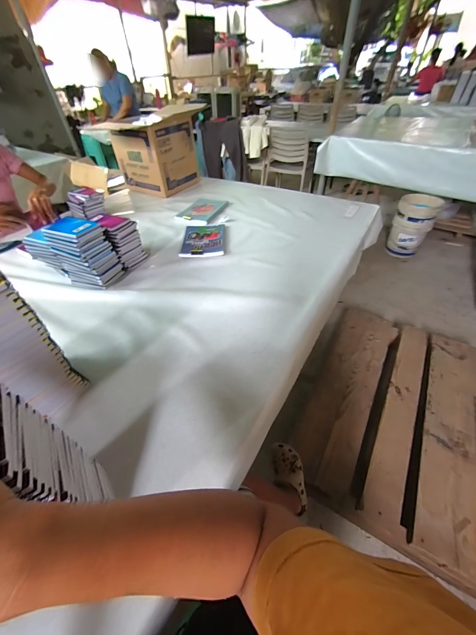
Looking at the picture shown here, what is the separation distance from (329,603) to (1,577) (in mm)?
190

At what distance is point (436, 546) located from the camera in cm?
76.7

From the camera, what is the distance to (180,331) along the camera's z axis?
0.608 m

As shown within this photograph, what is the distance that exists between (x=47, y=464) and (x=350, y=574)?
0.269m

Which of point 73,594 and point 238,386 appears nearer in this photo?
point 73,594

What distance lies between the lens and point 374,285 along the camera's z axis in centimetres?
179.9

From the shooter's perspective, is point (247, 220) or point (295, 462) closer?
point (295, 462)

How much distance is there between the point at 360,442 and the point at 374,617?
39.41 inches

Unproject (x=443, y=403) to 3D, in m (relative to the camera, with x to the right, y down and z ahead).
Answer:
(0.875, 0.367, 1.067)

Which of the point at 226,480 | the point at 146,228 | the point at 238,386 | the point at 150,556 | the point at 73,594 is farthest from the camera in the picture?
the point at 146,228

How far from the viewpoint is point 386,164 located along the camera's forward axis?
2.081 meters

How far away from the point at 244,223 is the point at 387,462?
1074 millimetres

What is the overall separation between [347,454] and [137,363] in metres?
0.878

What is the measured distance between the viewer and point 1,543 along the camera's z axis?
0.135 metres

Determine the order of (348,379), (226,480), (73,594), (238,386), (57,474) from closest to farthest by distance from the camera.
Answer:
(73,594) < (57,474) < (226,480) < (238,386) < (348,379)

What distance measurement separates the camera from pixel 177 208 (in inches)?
49.02

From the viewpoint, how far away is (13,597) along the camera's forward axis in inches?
5.08

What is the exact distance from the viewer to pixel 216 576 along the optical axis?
0.663 feet

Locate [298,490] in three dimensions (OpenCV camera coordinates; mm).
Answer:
(210, 602, 872)

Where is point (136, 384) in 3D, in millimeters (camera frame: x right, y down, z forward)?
(-208, 136, 511)

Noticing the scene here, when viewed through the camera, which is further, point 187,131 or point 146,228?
point 187,131

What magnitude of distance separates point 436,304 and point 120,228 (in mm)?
1953

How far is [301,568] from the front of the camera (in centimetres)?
18.9
